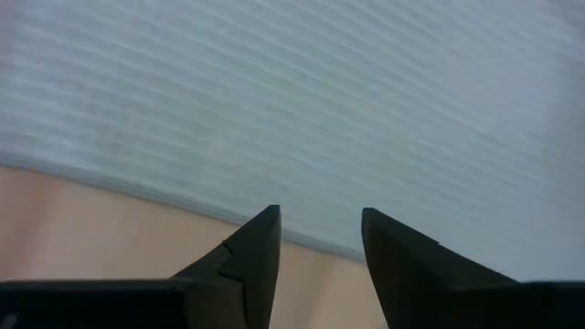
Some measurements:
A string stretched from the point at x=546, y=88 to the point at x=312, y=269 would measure 19.6 centimeters.
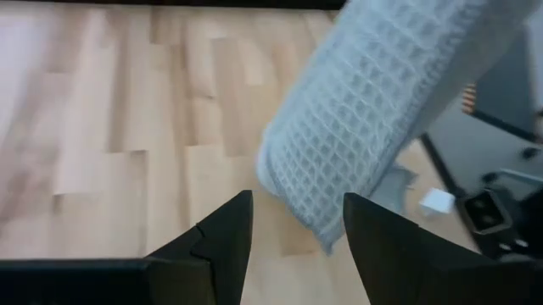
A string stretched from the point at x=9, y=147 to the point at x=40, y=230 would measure 10.5 centimeters.
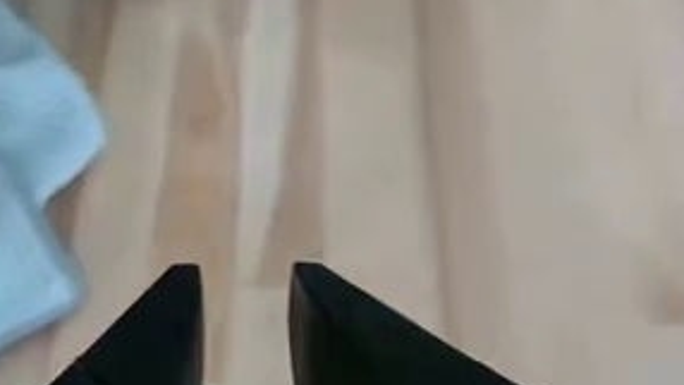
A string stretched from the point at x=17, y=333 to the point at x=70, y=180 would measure 9.6 centimeters.
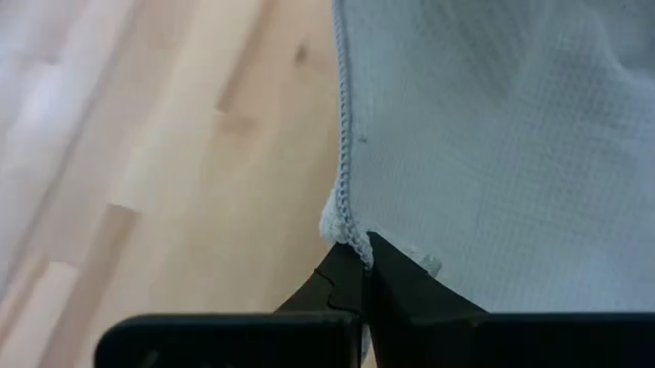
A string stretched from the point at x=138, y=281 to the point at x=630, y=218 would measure 31.6 centimeters.
